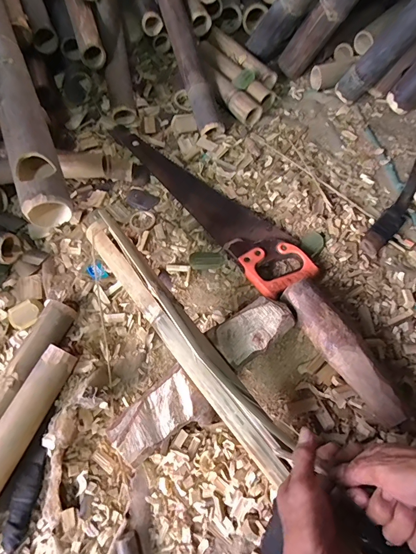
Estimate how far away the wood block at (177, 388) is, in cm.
54.1
